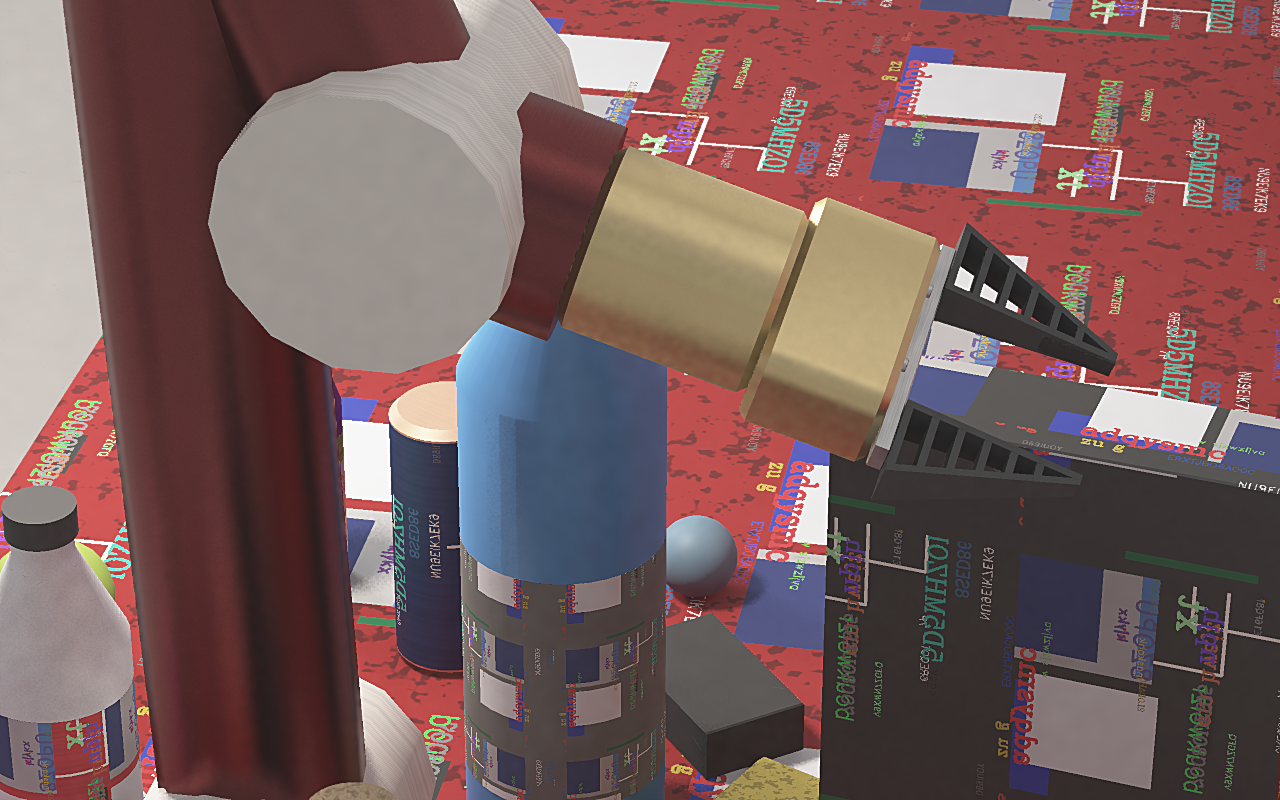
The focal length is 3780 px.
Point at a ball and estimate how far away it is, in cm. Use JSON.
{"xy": [699, 556], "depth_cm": 182.4}
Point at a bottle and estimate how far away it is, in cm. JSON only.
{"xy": [562, 567], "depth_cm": 156.7}
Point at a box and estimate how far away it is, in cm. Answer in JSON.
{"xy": [725, 701], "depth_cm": 172.4}
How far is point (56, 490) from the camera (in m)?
1.53
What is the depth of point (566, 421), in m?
1.53
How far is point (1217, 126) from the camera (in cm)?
231.1
